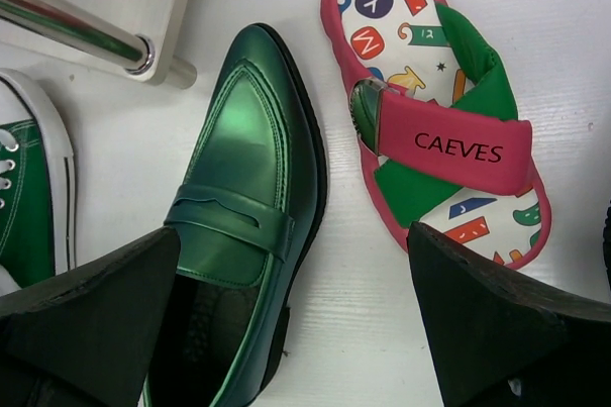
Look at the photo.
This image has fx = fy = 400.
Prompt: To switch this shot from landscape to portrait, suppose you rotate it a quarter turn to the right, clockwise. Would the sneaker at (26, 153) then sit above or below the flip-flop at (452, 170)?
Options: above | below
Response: above

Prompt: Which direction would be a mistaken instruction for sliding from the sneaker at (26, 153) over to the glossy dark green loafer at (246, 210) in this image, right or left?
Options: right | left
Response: left

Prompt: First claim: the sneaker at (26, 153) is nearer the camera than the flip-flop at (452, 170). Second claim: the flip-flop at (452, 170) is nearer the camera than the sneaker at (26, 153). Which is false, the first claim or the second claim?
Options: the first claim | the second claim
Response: the first claim

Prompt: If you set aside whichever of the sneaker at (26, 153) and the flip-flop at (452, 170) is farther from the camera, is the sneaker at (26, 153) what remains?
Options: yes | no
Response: no

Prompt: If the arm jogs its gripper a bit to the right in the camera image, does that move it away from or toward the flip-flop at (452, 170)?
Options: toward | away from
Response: toward

